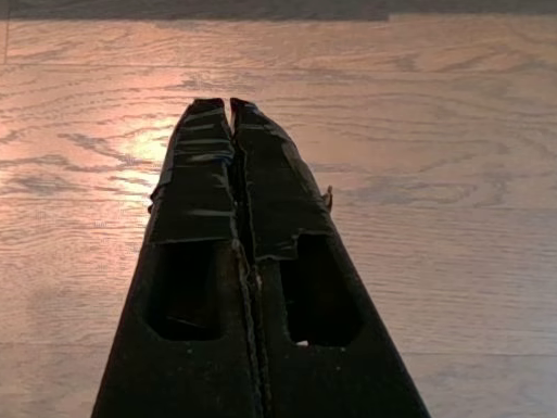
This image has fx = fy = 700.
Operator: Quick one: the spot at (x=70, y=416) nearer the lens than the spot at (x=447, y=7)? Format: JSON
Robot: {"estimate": true}
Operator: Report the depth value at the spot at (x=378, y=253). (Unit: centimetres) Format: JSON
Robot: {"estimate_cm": 64.8}
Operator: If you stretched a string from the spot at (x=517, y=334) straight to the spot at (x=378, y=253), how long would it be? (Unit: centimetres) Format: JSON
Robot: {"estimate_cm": 13.5}
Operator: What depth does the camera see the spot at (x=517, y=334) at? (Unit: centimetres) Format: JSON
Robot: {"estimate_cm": 65.2}
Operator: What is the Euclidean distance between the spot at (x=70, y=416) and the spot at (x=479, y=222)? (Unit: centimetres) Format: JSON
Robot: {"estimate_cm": 39.8}
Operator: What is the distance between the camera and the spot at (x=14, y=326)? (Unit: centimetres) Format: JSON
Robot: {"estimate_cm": 59.7}
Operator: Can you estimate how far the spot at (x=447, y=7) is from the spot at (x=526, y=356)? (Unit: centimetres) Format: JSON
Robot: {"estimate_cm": 32.6}
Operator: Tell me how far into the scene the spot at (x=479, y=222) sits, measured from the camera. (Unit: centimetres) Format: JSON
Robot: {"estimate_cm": 66.5}
